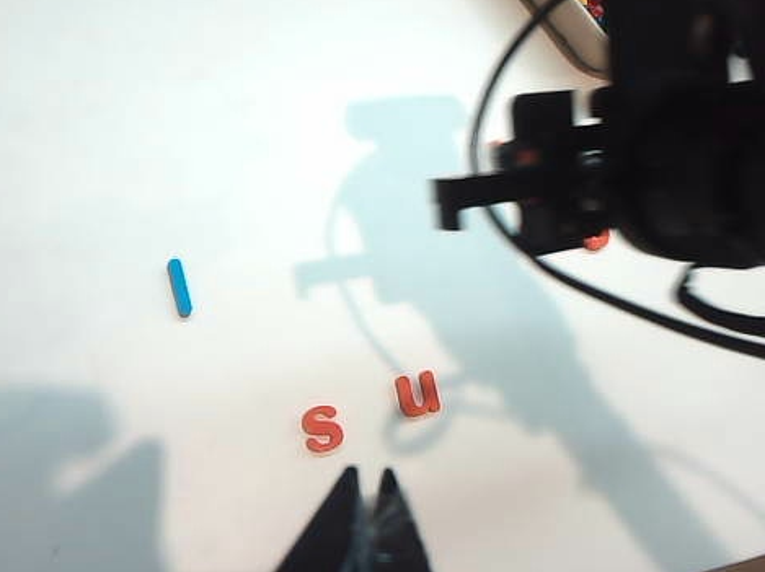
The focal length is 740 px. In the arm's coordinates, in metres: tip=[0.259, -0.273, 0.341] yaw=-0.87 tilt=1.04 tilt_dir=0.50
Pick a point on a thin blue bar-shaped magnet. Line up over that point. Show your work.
Thin blue bar-shaped magnet: pixel (181, 294)
Going straight down, the gripper lands at: (196, 567)
Gap right in the image ≈ -0.031 m
Gap up in the image ≈ 0.129 m
Image right, in the arm's axes = (cos(yaw), sin(yaw)) = (cos(-0.87), sin(-0.87)) = (0.645, -0.764)
Image up, in the arm's axes = (-sin(yaw), cos(yaw)) = (0.764, 0.645)
Move = gap right * image right + gap up * image up = -0.031 * (0.645, -0.764) + 0.129 * (0.764, 0.645) = (0.079, 0.107) m
Goal = tip + move = (0.259, -0.273) + (0.079, 0.107) = (0.338, -0.166) m
Length of the move = sqrt(0.079^2 + 0.107^2) = 0.133 m
Lined up already (within 0.02 m)? 0.133 >= 0.02, so no
